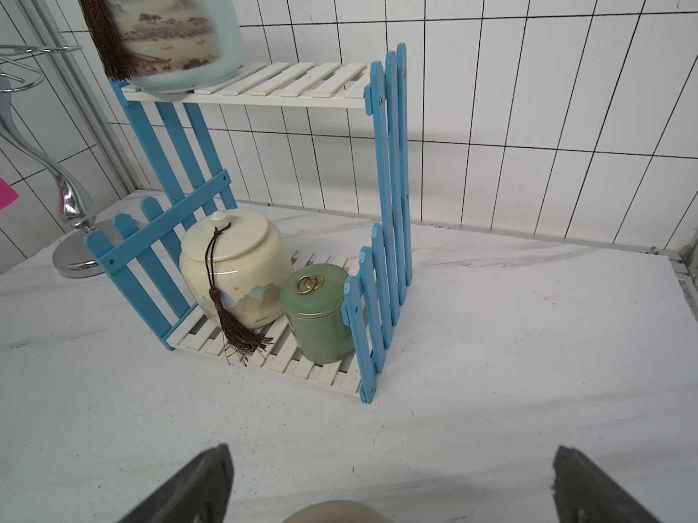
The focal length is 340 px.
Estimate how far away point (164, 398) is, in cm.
40.5
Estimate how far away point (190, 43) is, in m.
0.296
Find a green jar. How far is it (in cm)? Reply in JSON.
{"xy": [312, 291], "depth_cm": 35.9}
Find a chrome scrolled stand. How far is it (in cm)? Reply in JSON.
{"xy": [72, 262], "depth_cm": 57.5}
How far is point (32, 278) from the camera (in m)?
0.585
